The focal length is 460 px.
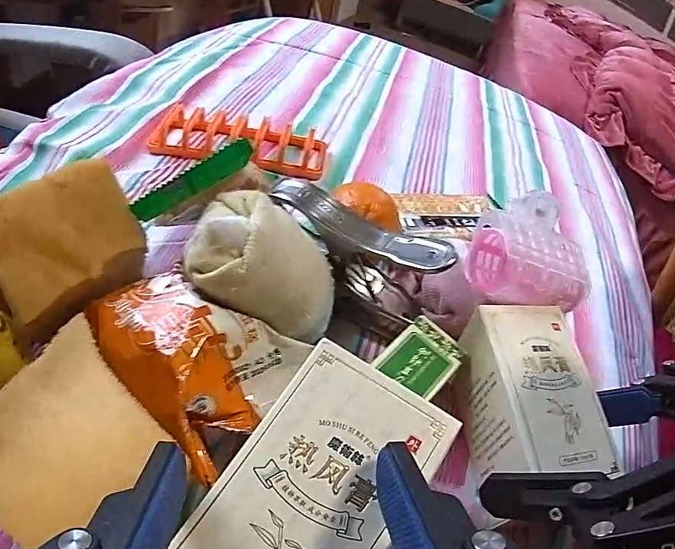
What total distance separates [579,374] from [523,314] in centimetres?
4.2

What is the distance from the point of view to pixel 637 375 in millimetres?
278

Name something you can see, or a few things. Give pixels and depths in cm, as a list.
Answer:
- pink plastic case (528,261): 22.3 cm
- orange snack packet (169,346): 16.1 cm
- large flat box (313,505): 12.5 cm
- green box (418,357): 21.5 cm
- rolled sock (260,261): 18.3 cm
- smaller cream box (538,392): 18.9 cm

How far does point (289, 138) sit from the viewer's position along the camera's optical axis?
1.104 ft

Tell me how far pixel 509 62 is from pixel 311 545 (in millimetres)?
1263

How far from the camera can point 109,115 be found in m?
0.345

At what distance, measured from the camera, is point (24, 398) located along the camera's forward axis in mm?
132

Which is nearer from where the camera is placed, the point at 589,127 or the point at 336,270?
the point at 336,270

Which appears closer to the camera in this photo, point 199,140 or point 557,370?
point 557,370

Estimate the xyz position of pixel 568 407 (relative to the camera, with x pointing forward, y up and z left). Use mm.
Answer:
(186, -57, -108)

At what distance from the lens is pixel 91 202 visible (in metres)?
0.187

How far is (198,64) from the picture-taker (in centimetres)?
44.2

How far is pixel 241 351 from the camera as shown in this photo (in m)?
0.176

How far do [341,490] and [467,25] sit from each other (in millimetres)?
2543

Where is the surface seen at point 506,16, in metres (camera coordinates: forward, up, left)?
(1.701, 1.133, -0.763)

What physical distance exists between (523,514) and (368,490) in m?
0.068

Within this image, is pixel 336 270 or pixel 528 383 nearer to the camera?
pixel 528 383

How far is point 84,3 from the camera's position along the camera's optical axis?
63.7 centimetres
